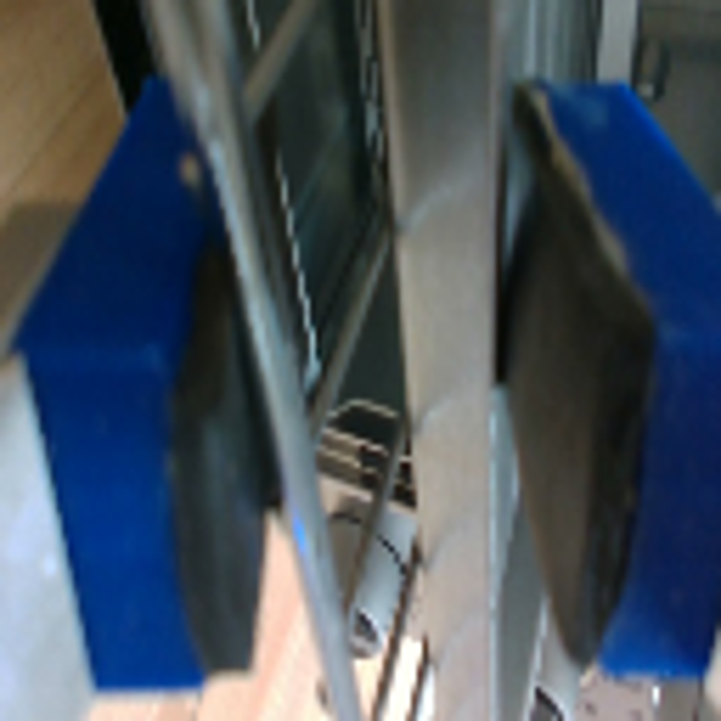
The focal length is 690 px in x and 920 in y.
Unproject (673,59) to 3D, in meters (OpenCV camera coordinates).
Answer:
(0.137, -0.099, 0.309)

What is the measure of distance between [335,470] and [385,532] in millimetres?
24

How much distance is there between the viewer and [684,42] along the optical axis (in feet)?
1.026

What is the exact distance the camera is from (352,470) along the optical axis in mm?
244

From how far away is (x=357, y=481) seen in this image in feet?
0.800

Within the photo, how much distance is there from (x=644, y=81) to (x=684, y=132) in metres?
0.024

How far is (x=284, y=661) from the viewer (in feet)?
1.128

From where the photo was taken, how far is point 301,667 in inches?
14.38

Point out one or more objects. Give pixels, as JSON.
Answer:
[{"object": "tray handle", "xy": [442, 340]}]

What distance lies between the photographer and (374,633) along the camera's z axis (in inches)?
9.48

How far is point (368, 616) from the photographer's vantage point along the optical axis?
240mm

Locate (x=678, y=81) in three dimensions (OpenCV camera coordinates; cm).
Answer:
(13.8, -9.0, 30.6)

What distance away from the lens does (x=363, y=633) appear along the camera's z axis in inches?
9.58
